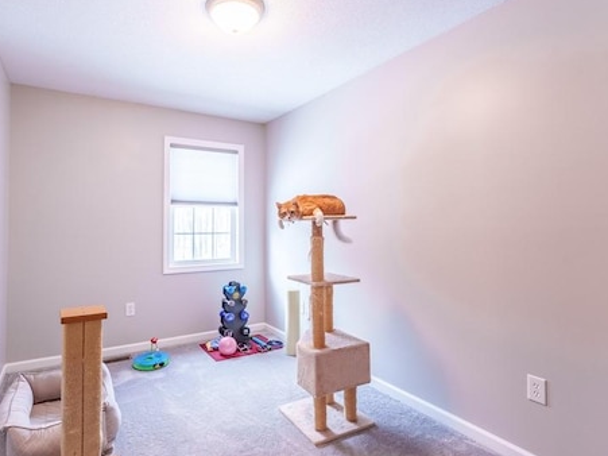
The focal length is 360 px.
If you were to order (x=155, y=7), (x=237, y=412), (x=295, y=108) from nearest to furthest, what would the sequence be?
(x=155, y=7) → (x=237, y=412) → (x=295, y=108)

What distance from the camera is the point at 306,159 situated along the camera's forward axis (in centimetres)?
356

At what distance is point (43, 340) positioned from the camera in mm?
2964

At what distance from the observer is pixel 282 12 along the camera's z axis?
6.62 ft

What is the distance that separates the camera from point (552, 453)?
192 cm

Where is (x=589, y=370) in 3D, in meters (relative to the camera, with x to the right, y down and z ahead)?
(1.28, 0.64, 1.80)

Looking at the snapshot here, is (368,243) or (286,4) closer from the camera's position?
(286,4)

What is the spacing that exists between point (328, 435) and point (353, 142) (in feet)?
6.91

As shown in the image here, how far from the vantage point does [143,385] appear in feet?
8.95

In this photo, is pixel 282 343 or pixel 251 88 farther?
pixel 282 343

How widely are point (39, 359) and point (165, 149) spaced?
220cm

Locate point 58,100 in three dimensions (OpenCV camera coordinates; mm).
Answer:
(-2208, -1142, 2998)

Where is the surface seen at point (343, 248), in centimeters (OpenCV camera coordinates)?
(31, 17, 314)

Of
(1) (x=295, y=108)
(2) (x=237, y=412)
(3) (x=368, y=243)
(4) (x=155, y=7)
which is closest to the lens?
(4) (x=155, y=7)

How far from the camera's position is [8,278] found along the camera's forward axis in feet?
9.27

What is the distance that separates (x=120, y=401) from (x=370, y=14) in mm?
2992

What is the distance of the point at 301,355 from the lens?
226cm

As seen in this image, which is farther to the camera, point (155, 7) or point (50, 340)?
point (50, 340)

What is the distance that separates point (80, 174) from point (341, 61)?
2.48m

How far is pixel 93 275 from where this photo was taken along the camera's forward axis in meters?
3.19

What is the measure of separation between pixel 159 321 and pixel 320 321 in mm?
2072

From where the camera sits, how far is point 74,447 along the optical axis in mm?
1244

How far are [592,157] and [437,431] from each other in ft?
5.64
